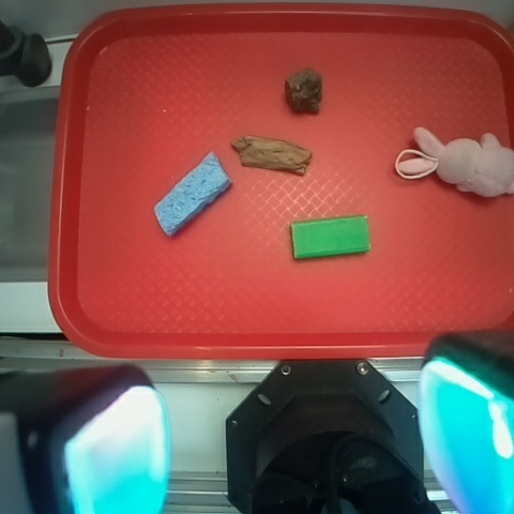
Query: the rock near (303,91), width
I need it in millimeters.
Result: 30 mm.
Query: How wide should I open the fingers to get around the green block near (330,237)? I need it in millimeters.
Result: 30 mm.
Query: What does the green block near (330,237) measure lengthwise? I need it in millimeters.
Result: 63 mm.
Query: Measure the blue sponge near (191,195) for me, longest side. I need it in millimeters.
Result: 69 mm.
Query: Estimate, in the real 3D scene, the distance from the tray near (109,301) to the blue sponge near (191,195). I need it in millimeters.
Result: 111 mm.
Query: Width across the blue sponge near (191,195), please. I need it in millimeters.
Result: 31 mm.
Query: Let me know the depth of the tray near (109,301). I need it in millimeters.
Result: 288 mm.
